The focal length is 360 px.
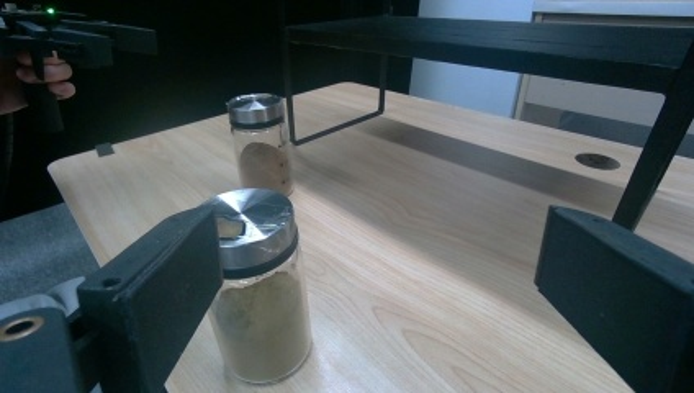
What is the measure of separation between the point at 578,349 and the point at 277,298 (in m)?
0.250

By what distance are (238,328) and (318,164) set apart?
39.1cm

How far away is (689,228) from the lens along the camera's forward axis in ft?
1.392

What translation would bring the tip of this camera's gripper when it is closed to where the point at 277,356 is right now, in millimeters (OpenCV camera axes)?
(-60, 112, 150)

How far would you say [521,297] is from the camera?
343mm

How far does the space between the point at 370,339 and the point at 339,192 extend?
255 mm

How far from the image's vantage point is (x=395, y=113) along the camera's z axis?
82.6cm

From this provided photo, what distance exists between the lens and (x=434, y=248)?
412mm

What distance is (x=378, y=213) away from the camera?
1.562 feet

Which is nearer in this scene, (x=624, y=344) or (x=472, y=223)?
(x=624, y=344)

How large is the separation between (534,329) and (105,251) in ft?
1.522

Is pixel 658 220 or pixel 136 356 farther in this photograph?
pixel 658 220

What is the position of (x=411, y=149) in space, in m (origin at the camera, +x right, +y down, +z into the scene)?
(0.118, -0.084, 0.649)

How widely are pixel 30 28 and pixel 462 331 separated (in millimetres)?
552

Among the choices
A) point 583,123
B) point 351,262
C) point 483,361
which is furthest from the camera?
point 583,123

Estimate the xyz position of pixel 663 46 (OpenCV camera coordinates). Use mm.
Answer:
(294, -139, 329)

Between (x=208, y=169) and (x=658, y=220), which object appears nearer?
(x=658, y=220)

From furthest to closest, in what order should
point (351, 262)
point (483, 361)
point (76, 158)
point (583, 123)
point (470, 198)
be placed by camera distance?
point (583, 123) → point (76, 158) → point (470, 198) → point (351, 262) → point (483, 361)

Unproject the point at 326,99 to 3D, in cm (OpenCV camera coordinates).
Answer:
(-5.2, -25.3, 92.7)

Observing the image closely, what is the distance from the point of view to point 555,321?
1.038 ft

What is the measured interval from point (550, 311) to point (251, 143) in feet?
1.230

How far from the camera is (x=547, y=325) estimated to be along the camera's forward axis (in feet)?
1.028

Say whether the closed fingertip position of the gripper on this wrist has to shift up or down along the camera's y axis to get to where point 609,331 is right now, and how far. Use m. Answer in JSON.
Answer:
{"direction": "down", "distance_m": 0.021}

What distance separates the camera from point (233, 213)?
24.5 centimetres

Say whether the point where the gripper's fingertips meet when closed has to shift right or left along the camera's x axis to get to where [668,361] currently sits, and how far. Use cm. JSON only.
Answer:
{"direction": "right", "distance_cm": 4.7}

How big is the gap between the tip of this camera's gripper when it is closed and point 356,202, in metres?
0.389

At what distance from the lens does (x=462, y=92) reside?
6.120 feet
